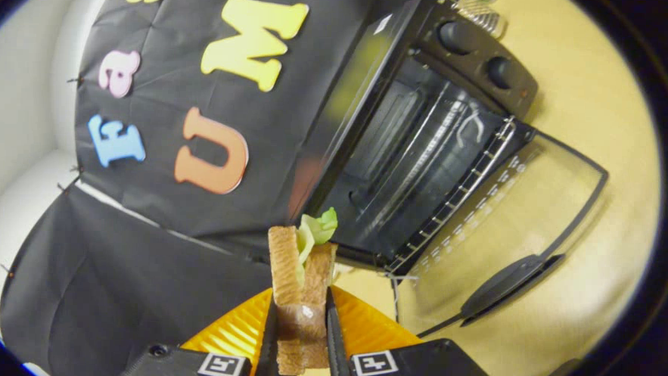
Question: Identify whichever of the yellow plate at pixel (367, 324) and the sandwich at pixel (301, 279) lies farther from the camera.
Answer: the sandwich

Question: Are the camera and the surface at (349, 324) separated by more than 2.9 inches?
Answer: yes

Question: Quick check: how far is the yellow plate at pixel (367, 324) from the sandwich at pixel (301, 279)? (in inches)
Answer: roughly 1.8 inches

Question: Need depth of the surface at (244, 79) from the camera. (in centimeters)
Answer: roughly 66.8 centimeters

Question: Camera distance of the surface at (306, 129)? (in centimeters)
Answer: roughly 74.8 centimeters

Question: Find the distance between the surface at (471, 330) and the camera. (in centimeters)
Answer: roughly 18.9 centimeters

